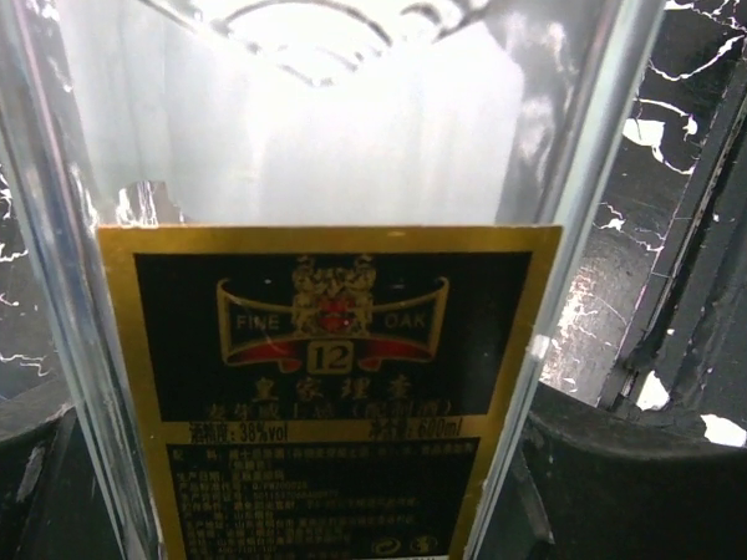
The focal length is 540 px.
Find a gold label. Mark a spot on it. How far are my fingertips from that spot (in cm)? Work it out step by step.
Where the fingertips would meet: at (299, 331), depth ≈ 14.9 cm
Gold label: at (323, 342), depth ≈ 5.7 cm
Ahead = object depth - fingertip depth = 5.7 - 14.9 = -9.2 cm
Right of the fingertips ≈ 0.4 cm
Down from the fingertips ≈ -1.0 cm
Straight-line distance = sqrt(ahead^2 + right^2 + down^2) = sqrt((-9.2)^2 + 0.4^2 + (-1.0)^2) = 9.3 cm
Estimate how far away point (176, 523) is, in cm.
6.8
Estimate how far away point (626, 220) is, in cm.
23.1
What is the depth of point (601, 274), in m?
0.228
